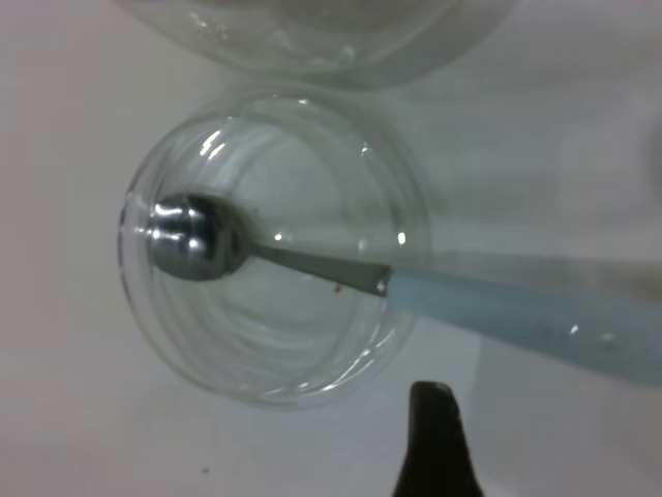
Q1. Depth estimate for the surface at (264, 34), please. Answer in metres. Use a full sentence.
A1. From where the picture was taken, the surface at (264, 34) is about 0.187 metres away.

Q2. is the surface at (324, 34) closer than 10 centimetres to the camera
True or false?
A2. false

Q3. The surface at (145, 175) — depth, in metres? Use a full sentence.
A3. The surface at (145, 175) sits 0.210 metres from the camera.

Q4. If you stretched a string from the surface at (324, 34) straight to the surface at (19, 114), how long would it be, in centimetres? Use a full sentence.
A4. The 3D distance between the surface at (324, 34) and the surface at (19, 114) comes to 12.4 centimetres.

